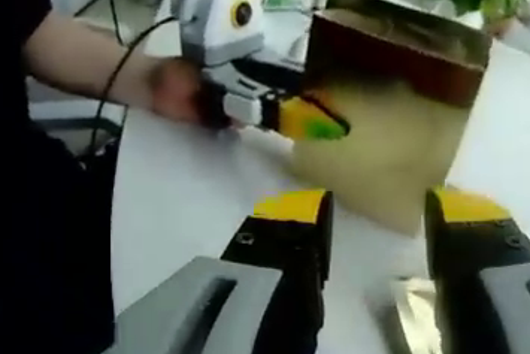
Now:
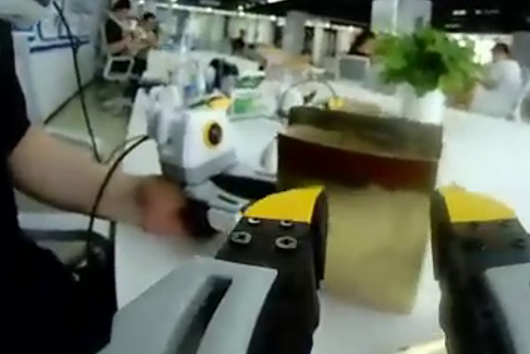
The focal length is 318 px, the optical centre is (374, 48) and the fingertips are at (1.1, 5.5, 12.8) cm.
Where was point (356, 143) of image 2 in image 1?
[396, 35]
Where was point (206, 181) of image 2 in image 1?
[227, 63]
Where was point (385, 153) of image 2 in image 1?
[427, 51]
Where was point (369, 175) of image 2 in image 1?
[404, 74]
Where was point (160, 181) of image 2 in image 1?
[178, 62]
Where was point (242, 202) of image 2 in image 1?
[263, 89]
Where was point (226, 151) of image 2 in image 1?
[253, 35]
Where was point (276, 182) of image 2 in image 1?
[303, 72]
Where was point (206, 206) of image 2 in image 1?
[223, 91]
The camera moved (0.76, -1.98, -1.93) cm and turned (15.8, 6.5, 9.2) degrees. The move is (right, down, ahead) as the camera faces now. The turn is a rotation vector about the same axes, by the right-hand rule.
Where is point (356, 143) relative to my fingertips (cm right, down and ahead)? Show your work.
Match in image 1: (396, 35)
Lens distortion: too large to triangulate
Depth by eye ≈ 22.4 cm
Right of the camera ≈ -1.3 cm
Down from the camera ≈ 6.9 cm
Offset = (right, down, depth) - fingertips = (-1.3, 6.9, 22.4) - (1.1, 5.5, 12.8) = (-2.4, 1.4, 9.6) cm
Between the fingers? no
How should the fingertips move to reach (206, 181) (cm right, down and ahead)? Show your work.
Match in image 1: (227, 63)
Lens distortion: too large to triangulate
Depth by eye ≈ 25.2 cm
Right of the camera ≈ -15.9 cm
Down from the camera ≈ 12.7 cm
Offset = (right, down, depth) - fingertips = (-15.9, 12.7, 25.2) - (1.1, 5.5, 12.8) = (-17.0, 7.2, 12.4) cm
Between the fingers? no
